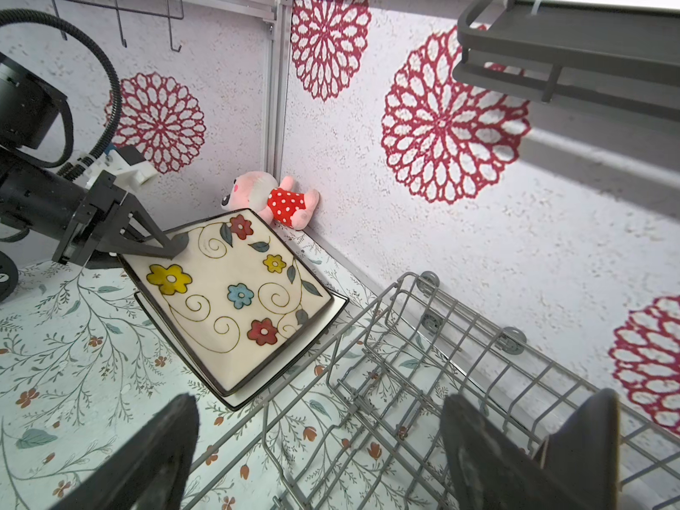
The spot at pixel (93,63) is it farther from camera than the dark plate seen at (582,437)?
Yes

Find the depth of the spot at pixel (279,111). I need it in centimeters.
63.0 cm

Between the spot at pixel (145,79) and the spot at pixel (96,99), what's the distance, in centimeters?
8.3 cm

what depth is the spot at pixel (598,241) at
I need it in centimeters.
32.8 cm

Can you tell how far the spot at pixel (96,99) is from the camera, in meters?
0.429 m

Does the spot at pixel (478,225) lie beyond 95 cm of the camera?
No

